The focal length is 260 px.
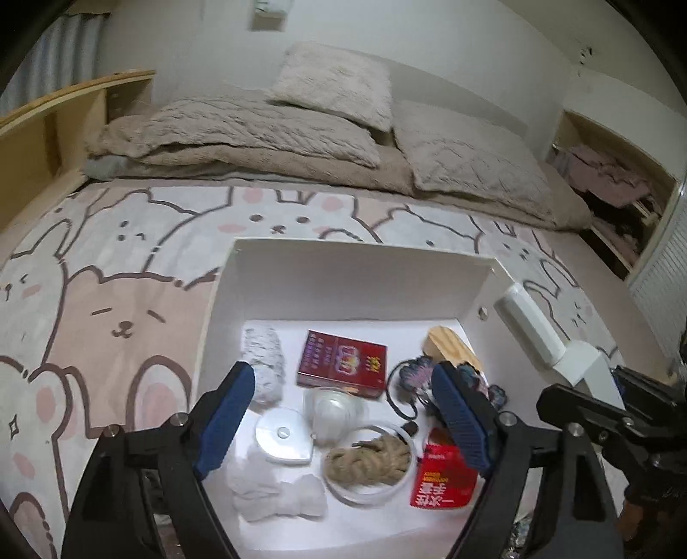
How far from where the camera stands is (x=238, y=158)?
1.741ft

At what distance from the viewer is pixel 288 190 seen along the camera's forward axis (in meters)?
0.55

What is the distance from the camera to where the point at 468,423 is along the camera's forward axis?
7.4 centimetres

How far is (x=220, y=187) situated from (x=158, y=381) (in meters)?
0.44

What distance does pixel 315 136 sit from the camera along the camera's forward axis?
579 millimetres

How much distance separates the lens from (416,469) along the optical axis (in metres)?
0.21

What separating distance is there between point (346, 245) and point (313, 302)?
0.08 m

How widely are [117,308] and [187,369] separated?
14.9 centimetres

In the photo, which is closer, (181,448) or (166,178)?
(181,448)

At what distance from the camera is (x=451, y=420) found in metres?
0.09

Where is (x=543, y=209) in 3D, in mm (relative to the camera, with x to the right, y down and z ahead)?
(782, -329, 755)

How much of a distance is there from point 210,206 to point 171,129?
0.870 feet

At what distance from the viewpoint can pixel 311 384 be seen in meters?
0.25

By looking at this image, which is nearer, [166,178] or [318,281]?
[318,281]

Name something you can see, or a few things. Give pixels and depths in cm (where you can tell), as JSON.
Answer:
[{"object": "white heart-shaped case", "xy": [284, 439], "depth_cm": 20.2}, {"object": "dark red packet", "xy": [341, 363], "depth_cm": 26.2}, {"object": "clear ring", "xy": [369, 462]}, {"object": "wooden block", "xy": [451, 348], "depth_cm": 28.3}, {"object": "white open box", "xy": [344, 275], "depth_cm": 27.4}, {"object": "clear round plastic dish", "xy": [333, 413]}]

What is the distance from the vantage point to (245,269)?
0.25 m

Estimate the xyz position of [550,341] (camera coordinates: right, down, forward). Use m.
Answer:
(0.215, 0.047, 0.205)

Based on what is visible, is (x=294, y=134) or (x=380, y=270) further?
(x=294, y=134)
